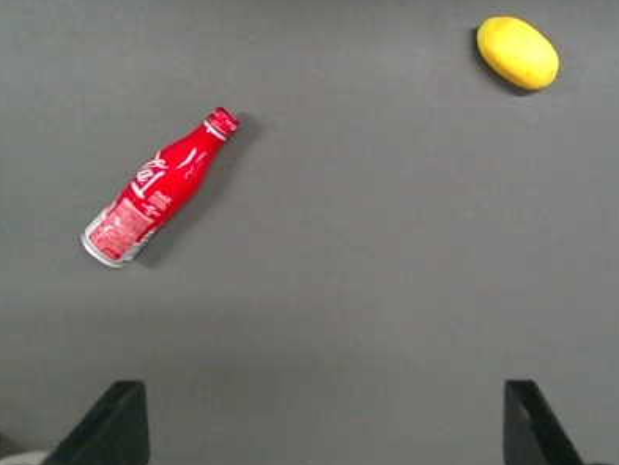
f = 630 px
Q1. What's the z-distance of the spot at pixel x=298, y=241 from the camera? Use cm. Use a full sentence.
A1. Relative to the camera, the spot at pixel x=298, y=241 sits at a depth of 60.7 cm.

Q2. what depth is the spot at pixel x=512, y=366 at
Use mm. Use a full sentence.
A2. In this image, the depth of the spot at pixel x=512, y=366 is roughly 620 mm.

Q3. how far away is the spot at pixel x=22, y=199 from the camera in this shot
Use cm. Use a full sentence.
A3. The spot at pixel x=22, y=199 is at a depth of 61.6 cm.

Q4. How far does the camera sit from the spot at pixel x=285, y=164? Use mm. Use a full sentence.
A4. The camera sees the spot at pixel x=285, y=164 at a depth of 592 mm.

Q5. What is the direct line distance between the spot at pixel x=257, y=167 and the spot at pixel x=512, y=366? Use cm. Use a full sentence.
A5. Measured in 3D, the distance from the spot at pixel x=257, y=167 to the spot at pixel x=512, y=366 is 31.8 cm.

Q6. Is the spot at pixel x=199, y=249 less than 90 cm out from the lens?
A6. yes

